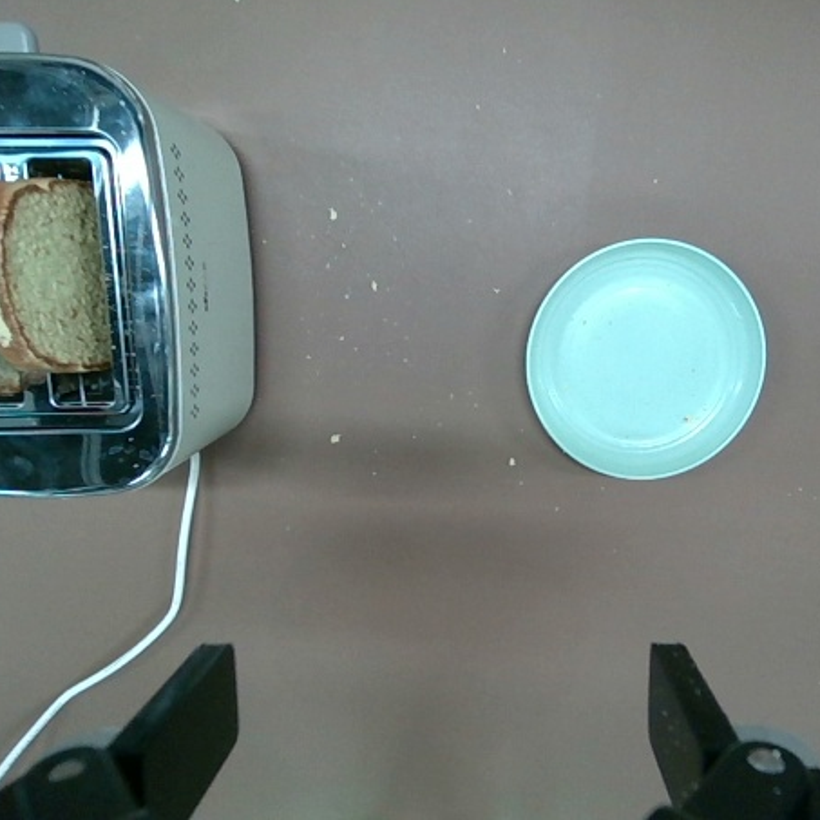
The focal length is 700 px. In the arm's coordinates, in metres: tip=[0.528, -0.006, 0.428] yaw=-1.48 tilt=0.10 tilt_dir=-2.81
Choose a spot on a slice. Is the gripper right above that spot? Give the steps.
Slice: pixel (35, 239)
Going straight down, the gripper lands at: (464, 372)
Gap right in the picture ≈ -0.220 m
Gap up in the picture ≈ 0.106 m
Picture right, in the arm's axes = (cos(yaw), sin(yaw)) = (cos(-1.48), sin(-1.48)) = (0.091, -0.996)
Picture up, in the arm's axes = (-sin(yaw), cos(yaw)) = (0.996, 0.091)
Move = gap right * picture right + gap up * picture up = -0.220 * (0.091, -0.996) + 0.106 * (0.996, 0.091) = (0.086, 0.229) m
Goal = tip + move = (0.528, -0.006) + (0.086, 0.229) = (0.614, 0.223) m
Length of the move = sqrt(0.086^2 + 0.229^2) = 0.245 m
Lined up (within 0.02 m)? 0.245 >= 0.02, so no
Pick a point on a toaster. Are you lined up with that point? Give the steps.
Toaster: pixel (9, 113)
Going straight down, the gripper lands at: (464, 372)
Gap right in the picture ≈ -0.237 m
Gap up in the picture ≈ 0.174 m
Picture right, in the arm's axes = (cos(yaw), sin(yaw)) = (cos(-1.48), sin(-1.48)) = (0.091, -0.996)
Picture up, in the arm's axes = (-sin(yaw), cos(yaw)) = (0.996, 0.091)
Move = gap right * picture right + gap up * picture up = -0.237 * (0.091, -0.996) + 0.174 * (0.996, 0.091) = (0.152, 0.252) m
Goal = tip + move = (0.528, -0.006) + (0.152, 0.252) = (0.680, 0.246) m
Length of the move = sqrt(0.152^2 + 0.252^2) = 0.294 m
Lined up (within 0.02 m)? 0.294 >= 0.02, so no
